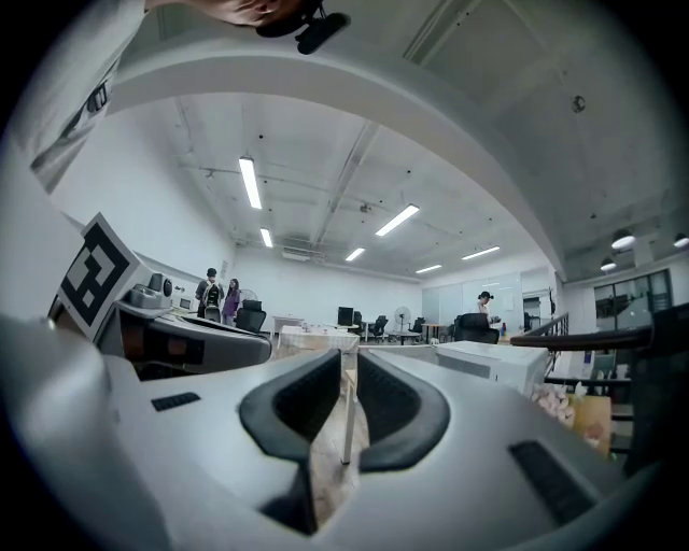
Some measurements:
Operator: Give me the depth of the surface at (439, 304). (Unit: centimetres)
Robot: ~497 cm.
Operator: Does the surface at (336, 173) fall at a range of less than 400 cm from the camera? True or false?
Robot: True.
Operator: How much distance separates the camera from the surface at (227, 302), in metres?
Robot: ~3.24 m.
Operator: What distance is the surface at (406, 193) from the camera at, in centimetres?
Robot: ~273 cm.
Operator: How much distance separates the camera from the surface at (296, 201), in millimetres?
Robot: ~3148 mm.
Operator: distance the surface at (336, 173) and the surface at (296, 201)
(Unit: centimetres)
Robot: ~116 cm.
